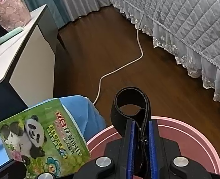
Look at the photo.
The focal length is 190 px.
Query: I need the actual distance from pixel <93, 83> to the green panda-print wrapper @ <43, 137>, not the on-screen one. Tell me briefly.
Result: About 80.1 cm, straight-line.
Query: How far is the white side counter @ <18, 57> from where the picture was taken? Tell me briefly.
Result: 51.3 cm from the camera.
Query: The pink basket @ <10, 9> nearer to the lens than the green panda-print wrapper @ <43, 137>? True or false?
Result: False
Query: Depth check: is pixel <68, 87> in front of pixel <197, 134> from the camera's point of view? True or false?
Result: False
Query: From the camera's point of view, is pixel <39, 141> more than 25 cm away? True or false?
Result: False
Query: From where this photo was taken, how far away is pixel <33, 69>? Tell me briefly.
Result: It's 60.6 cm away.
